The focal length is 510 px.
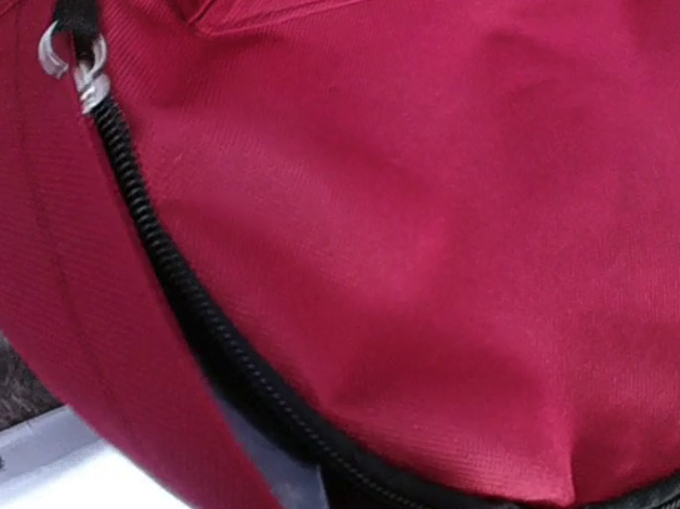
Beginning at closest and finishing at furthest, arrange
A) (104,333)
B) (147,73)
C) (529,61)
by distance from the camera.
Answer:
(104,333) → (147,73) → (529,61)

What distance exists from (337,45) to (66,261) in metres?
0.095

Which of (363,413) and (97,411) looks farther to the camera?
(363,413)

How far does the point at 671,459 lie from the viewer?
0.430 ft

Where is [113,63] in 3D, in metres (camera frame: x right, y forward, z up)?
(-0.057, 0.113, 0.047)

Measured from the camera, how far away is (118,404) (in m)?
0.095

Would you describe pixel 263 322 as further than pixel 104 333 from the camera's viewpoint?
Yes

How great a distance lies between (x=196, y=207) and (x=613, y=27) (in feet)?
0.600

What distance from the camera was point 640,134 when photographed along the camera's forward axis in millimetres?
170

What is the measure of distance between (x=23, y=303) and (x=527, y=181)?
0.149 m

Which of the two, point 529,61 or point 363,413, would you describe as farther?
point 529,61

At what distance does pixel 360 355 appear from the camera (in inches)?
4.97

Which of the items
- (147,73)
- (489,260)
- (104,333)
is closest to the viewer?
(104,333)

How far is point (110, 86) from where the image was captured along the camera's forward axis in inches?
4.36

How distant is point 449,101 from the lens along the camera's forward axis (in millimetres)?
153

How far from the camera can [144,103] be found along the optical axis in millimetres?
117

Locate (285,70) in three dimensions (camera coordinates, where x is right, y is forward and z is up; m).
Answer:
(-0.016, 0.135, 0.051)

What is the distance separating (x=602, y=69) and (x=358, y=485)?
0.175 metres

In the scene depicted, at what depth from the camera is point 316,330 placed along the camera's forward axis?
0.124 metres

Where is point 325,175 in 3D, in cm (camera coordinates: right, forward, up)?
(-0.4, 13.4, 2.1)

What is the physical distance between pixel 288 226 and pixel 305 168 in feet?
0.055

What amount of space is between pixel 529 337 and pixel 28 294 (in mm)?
134

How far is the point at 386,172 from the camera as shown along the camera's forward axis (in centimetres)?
14.2
